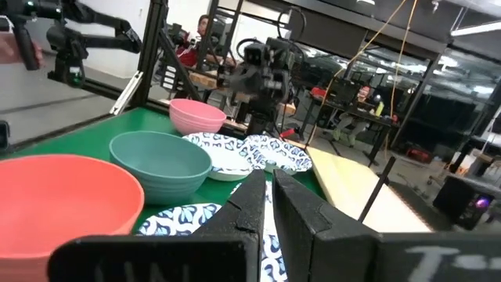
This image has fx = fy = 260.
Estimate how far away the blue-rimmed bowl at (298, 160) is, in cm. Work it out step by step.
Physical span ≈ 14.9 cm
Edge pixels: (249, 147), (309, 168)
Span in the image = √((309 - 249)² + (168 - 147)²) = 64 px
Depth = focal length · physical span / span in the image = 260 · 14.9 / 64 = 60.5 cm
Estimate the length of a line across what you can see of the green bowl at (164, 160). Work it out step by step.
Physical span ≈ 14.4 cm
Edge pixels: (111, 160), (210, 160)
Span in the image = 210 - 111 = 99 px
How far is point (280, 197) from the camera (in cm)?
8.9
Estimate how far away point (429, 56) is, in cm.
375.4
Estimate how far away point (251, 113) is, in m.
0.755
